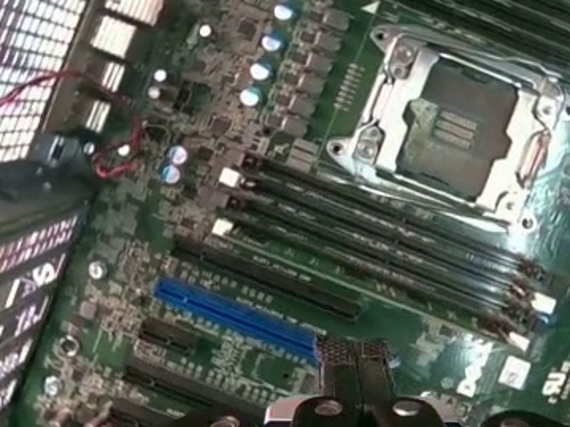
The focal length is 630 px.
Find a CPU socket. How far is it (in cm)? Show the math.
Location: (458, 126)
Edges: (370, 97), (545, 159)
Apparent size = √((545 - 370)² + (159 - 97)²) = 186 px
Real size ≈ 8.5 cm
Depth = focal length · real size / apparent size = 630 · 8.5 / 186 = 28.8 cm
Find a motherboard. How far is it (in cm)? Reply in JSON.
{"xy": [423, 129], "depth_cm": 28.6}
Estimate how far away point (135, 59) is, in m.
0.28
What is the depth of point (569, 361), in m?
0.29
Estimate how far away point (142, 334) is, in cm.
28.2
